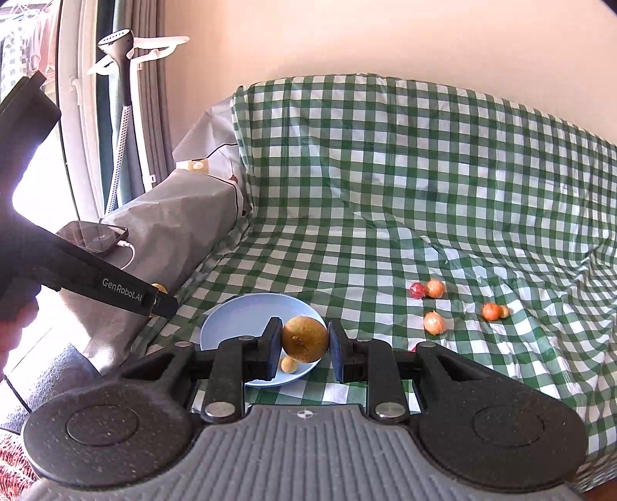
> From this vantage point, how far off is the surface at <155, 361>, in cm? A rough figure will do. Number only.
8
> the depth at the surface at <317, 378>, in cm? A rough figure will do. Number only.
39
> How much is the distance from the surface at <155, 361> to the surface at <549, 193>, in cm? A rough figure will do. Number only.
97
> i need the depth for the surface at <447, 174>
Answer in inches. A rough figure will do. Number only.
28
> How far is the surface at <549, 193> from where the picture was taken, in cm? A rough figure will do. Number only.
62
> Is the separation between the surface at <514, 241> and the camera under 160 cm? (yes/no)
Yes
